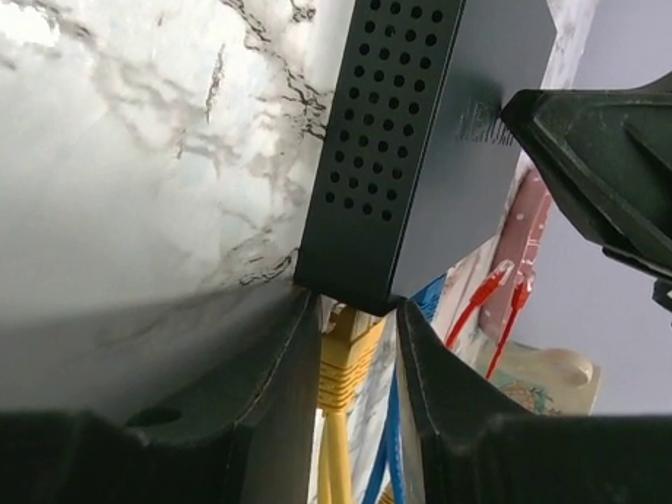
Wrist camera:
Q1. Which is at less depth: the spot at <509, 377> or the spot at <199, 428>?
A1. the spot at <199, 428>

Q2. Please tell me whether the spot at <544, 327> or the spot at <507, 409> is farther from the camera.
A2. the spot at <544, 327>

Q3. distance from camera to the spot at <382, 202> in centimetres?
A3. around 13.1 cm

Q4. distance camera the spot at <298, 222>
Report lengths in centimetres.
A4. around 13.8 cm

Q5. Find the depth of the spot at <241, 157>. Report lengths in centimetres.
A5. around 10.8 cm

